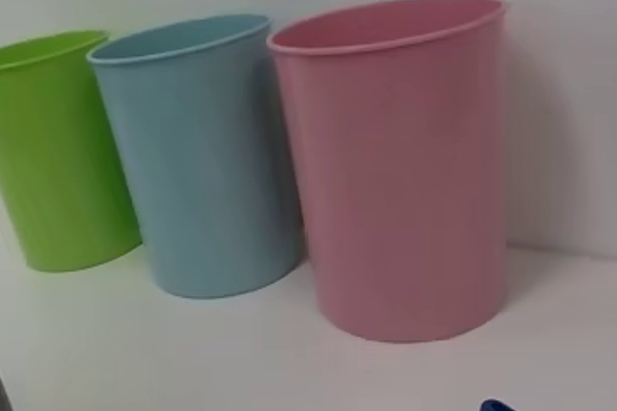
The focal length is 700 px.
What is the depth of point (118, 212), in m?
0.737
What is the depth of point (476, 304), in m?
0.508
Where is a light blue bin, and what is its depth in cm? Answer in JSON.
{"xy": [201, 143], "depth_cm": 56.8}
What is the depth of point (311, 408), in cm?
47.0
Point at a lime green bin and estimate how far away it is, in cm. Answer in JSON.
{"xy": [43, 124], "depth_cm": 66.9}
